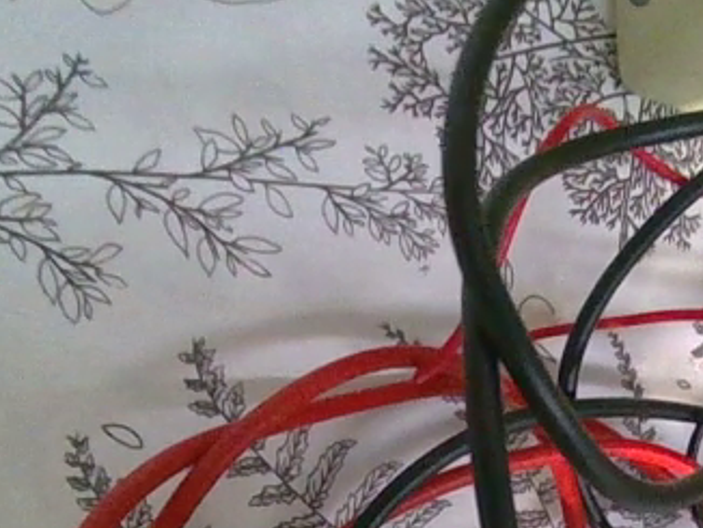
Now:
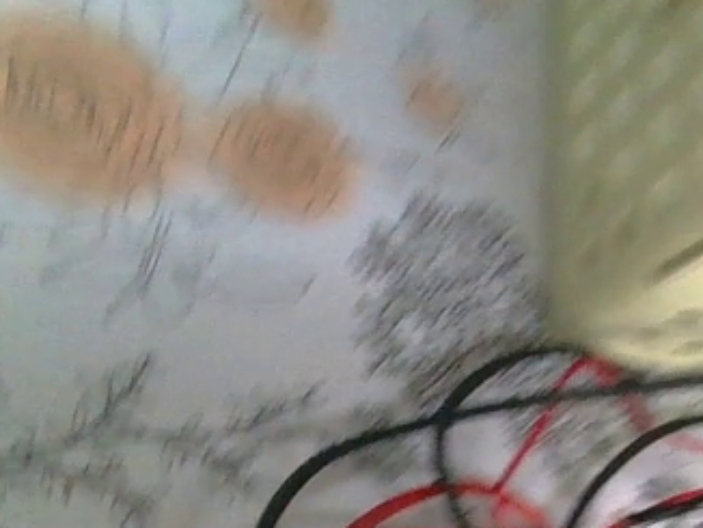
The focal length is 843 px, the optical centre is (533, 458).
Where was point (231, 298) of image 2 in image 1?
out of view
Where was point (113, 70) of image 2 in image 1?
out of view
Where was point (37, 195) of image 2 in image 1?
out of view
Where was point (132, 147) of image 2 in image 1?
out of view
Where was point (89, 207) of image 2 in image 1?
out of view
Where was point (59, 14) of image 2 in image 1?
out of view
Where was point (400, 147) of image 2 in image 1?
out of view
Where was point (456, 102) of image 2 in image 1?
out of view
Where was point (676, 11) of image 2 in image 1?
out of view
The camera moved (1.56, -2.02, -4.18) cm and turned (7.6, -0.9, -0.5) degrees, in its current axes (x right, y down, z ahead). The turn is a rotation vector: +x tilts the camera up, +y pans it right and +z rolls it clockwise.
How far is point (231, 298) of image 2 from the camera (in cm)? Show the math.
In image 1: out of view, so can't triangulate
Depth by eye ≈ 16.9 cm
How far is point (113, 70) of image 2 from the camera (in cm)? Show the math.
In image 1: out of view, so can't triangulate
Depth by eye ≈ 16.6 cm
